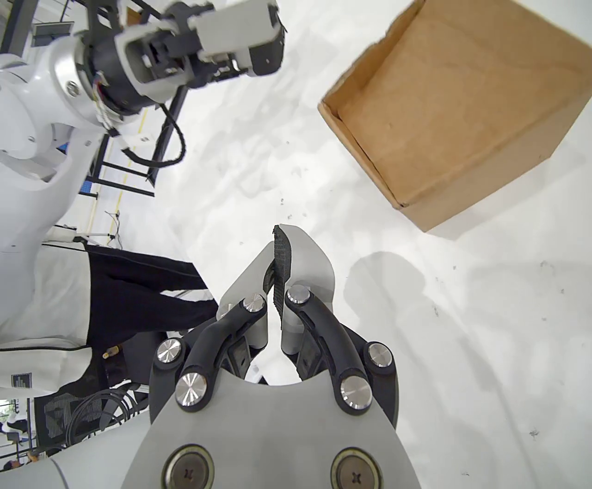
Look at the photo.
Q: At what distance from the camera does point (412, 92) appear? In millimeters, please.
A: The depth is 104 mm.
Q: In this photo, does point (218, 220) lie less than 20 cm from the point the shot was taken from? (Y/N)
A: N
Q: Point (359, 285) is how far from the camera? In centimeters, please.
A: That's 18 cm.
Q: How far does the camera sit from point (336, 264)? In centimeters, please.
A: Somewhere near 19 cm.
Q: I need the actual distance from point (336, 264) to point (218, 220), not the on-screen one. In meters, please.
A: 0.19 m or so.
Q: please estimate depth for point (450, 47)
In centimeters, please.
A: It's 9 cm away.
